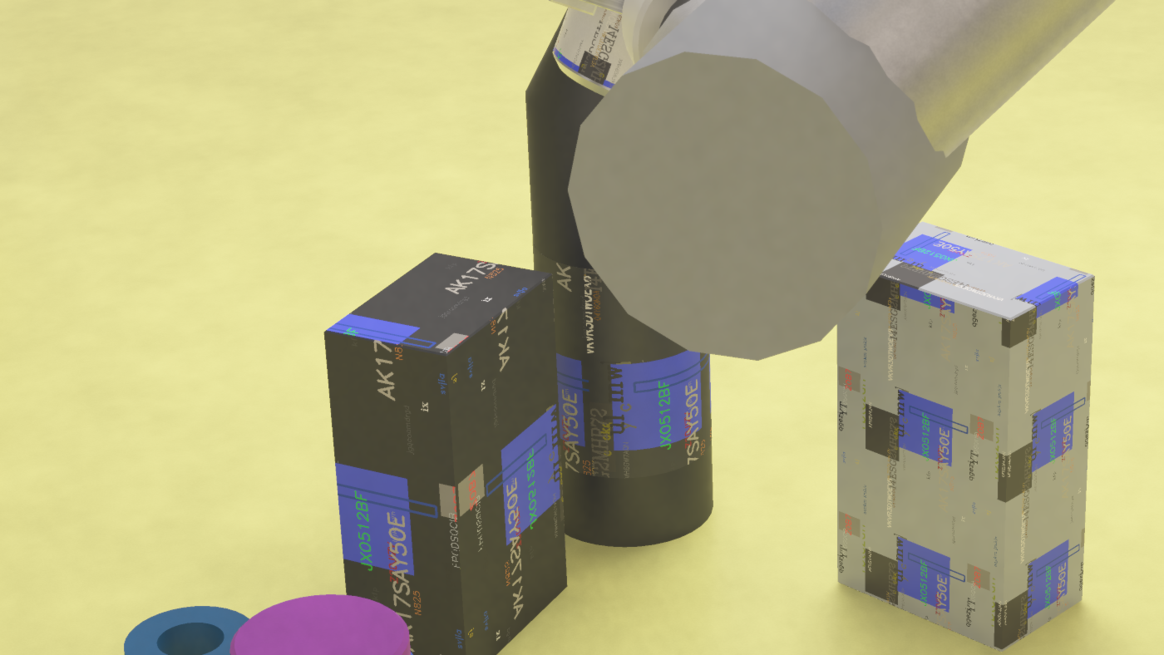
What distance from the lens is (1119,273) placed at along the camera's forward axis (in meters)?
1.743

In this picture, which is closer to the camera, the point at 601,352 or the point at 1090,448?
the point at 601,352

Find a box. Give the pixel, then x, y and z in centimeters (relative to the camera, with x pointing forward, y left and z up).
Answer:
[966,435], at (131.8, -17.8, -5.0)

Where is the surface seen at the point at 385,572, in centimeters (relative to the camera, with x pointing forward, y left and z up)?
(134.0, 9.3, -11.5)

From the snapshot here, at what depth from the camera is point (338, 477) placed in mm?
1330

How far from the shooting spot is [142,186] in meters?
1.939

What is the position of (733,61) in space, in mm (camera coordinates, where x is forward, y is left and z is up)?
(874, -47, 82)

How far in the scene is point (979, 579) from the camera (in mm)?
1343

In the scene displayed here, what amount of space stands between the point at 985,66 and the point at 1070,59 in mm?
1204

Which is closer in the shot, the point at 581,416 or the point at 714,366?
the point at 581,416

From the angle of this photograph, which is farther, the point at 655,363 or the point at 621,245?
the point at 655,363

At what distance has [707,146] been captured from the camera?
88.9 cm

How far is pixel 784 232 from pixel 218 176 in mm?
1106

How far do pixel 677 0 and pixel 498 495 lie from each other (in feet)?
1.140

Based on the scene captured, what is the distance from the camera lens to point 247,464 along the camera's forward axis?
1.557 m

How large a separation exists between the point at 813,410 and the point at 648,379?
7.81 inches

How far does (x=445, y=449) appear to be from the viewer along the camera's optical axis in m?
1.292

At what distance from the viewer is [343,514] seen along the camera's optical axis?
1.338 metres
